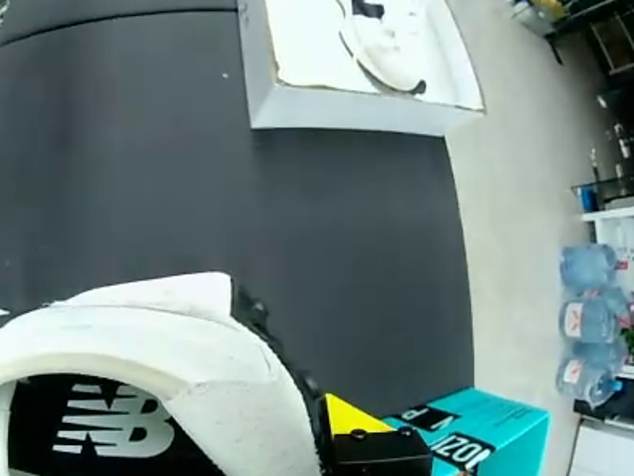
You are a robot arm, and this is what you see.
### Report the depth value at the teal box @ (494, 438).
Approximately 28.9 centimetres.

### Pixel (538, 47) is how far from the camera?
Approximately 223.4 centimetres.

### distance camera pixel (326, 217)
Approximately 40.1 centimetres.

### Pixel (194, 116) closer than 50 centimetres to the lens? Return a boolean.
True

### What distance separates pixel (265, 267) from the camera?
Approximately 36.7 centimetres.

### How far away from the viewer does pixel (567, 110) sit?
Approximately 221.8 centimetres.

